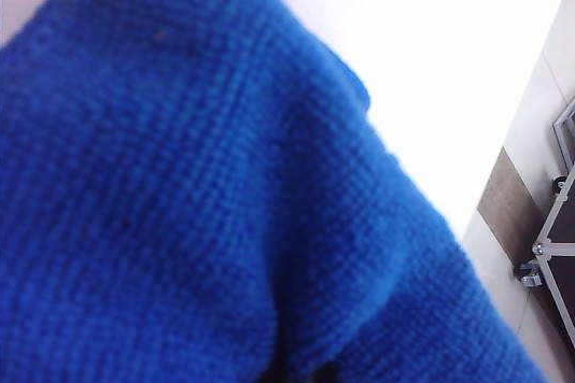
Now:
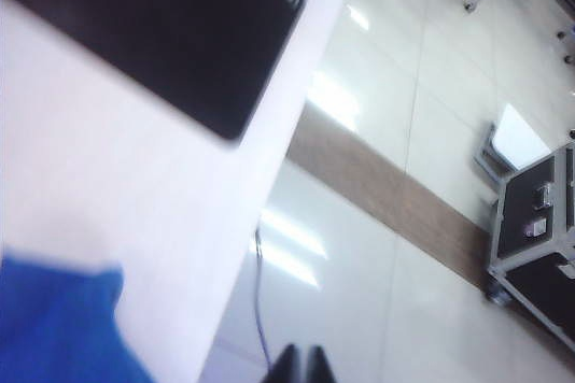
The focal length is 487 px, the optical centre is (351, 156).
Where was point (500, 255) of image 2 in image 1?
[551, 236]
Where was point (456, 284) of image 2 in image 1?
[490, 247]
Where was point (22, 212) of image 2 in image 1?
out of view
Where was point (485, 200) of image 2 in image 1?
[547, 172]
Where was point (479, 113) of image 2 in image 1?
[574, 81]
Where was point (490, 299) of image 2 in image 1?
[517, 275]
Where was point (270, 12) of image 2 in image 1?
out of view
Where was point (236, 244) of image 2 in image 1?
[504, 102]
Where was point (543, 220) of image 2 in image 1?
out of view
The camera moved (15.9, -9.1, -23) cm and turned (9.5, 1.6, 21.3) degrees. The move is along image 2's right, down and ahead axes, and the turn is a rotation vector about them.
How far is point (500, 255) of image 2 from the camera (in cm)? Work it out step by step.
Same point in image 1: (551, 236)
Lens distortion: small
With the camera's turn undone = (551, 236) rotated by (-9.5, -1.6, -21.3) degrees = (571, 240)
Shift in x = 571 - 500 = 71 px
Pixels from centre = 571 - 351 = 220 px
Depth = (focal length × move right - pixels from centre × move ahead) / shift = (487 × 15.9 - 220 × (-23)) / 71 = (7743.3 - (-5060)) / 71 = 12803.3 / 71 = 180.3 cm
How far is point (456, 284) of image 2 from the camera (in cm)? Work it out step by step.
Same point in image 1: (490, 247)
Lens distortion: small
With the camera's turn undone = (490, 247) rotated by (-9.5, -1.6, -21.3) degrees = (520, 274)
Shift in x = 520 - 456 = 64 px
Pixels from centre = 520 - 351 = 169 px
Depth = (focal length × move right - pixels from centre × move ahead) / shift = (487 × 15.9 - 169 × (-23)) / 64 = (7743.3 - (-3887)) / 64 = 11630.3 / 64 = 181.7 cm
